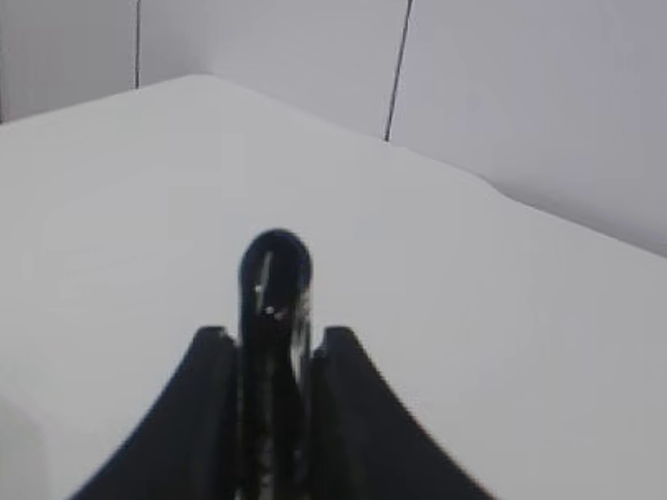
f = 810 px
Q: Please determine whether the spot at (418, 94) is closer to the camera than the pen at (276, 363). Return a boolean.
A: false
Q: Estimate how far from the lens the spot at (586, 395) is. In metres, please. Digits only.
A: 0.584
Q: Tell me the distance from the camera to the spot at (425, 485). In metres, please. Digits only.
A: 0.080
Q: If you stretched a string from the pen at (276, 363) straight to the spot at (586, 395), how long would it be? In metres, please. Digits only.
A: 0.523
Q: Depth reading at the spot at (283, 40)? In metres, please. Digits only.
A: 0.982
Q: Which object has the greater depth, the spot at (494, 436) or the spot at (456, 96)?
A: spot at (456, 96)
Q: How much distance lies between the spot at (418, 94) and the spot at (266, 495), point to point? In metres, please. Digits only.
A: 0.819
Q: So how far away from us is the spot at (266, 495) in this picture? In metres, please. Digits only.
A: 0.103
